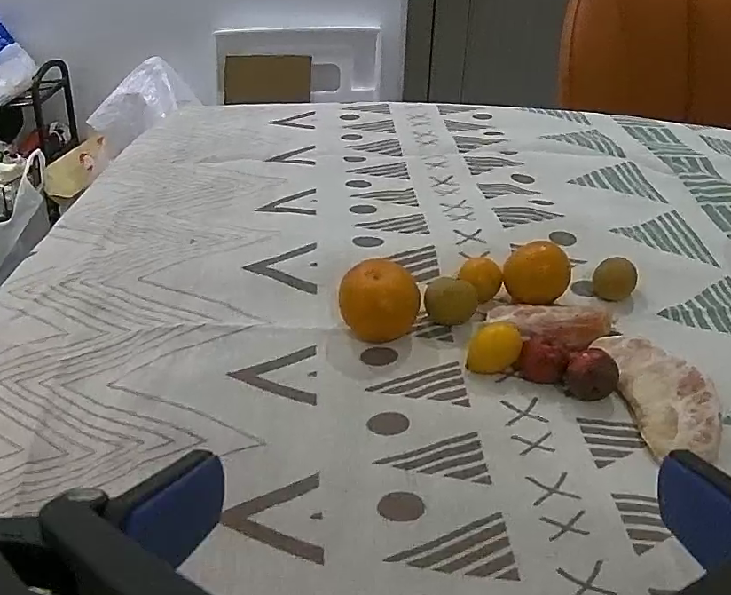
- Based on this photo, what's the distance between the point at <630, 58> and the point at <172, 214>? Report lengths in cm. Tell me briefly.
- Around 65.1 cm, point to point.
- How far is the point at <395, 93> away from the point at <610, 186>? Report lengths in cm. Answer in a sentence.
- I get 139.5 cm.
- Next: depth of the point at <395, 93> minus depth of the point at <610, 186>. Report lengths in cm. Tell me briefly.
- 130.5 cm farther.
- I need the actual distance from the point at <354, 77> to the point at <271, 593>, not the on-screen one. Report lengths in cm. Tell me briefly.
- Just about 167.6 cm.
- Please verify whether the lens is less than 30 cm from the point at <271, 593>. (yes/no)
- Yes.
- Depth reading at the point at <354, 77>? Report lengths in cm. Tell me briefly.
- Somewhere near 173.8 cm.
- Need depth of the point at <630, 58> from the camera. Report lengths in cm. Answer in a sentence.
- The camera is 78.9 cm from the point at <630, 58>.
